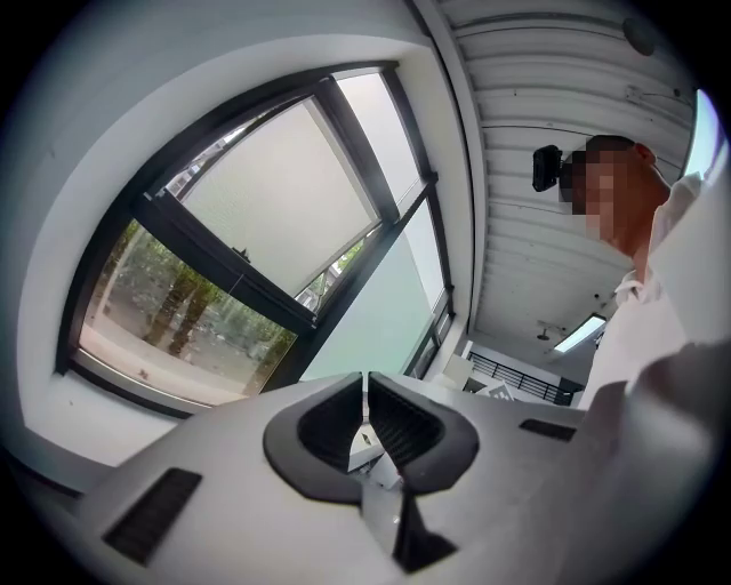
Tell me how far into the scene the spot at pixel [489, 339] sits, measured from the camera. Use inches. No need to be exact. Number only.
139

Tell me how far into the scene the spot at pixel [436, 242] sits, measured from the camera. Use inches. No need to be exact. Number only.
72

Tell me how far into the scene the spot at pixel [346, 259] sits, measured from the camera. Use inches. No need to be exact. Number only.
42

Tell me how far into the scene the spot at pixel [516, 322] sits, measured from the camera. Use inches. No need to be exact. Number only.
99

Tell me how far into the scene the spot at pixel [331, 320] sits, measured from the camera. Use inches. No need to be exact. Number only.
34

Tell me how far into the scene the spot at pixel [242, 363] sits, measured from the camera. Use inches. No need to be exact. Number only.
31

